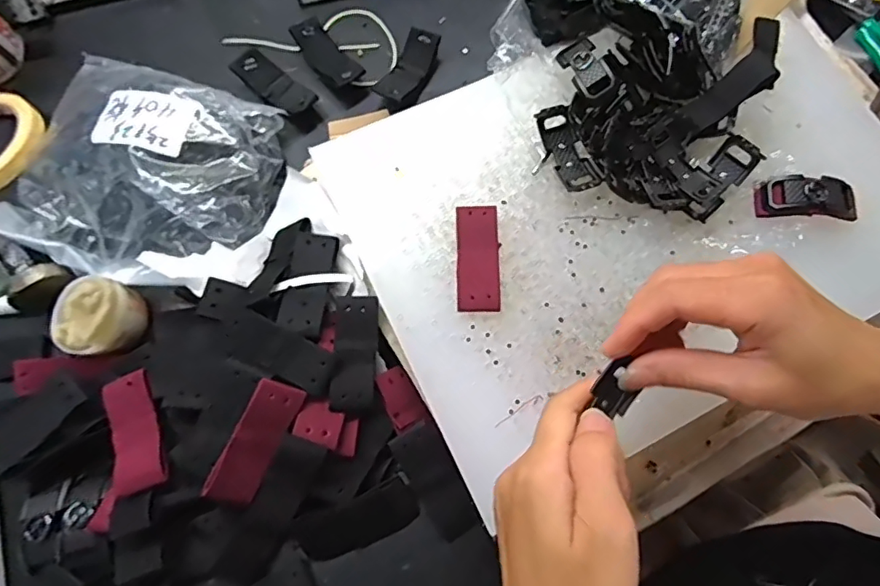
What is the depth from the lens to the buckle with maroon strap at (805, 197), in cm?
34.6
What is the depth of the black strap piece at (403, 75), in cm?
41.0
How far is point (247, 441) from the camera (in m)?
0.294
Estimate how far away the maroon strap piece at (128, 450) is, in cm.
30.3
